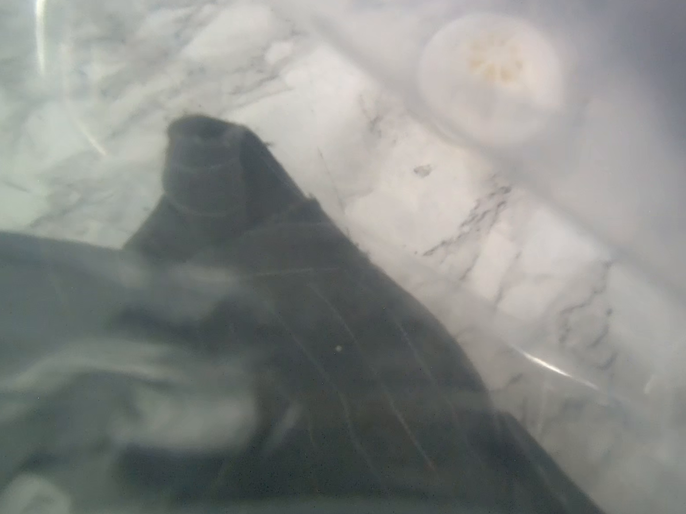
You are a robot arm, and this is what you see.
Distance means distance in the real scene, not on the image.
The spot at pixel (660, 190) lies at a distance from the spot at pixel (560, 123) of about 0.037 m.
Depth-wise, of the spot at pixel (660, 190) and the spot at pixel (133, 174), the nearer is the spot at pixel (660, 190).
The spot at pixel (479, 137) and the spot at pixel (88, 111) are 0.146 m apart.
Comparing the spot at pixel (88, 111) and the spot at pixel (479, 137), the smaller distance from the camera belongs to the spot at pixel (479, 137).
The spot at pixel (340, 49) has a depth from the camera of 0.113 m.
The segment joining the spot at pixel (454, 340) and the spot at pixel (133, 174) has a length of 0.125 m.
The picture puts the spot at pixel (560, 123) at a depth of 0.095 m.
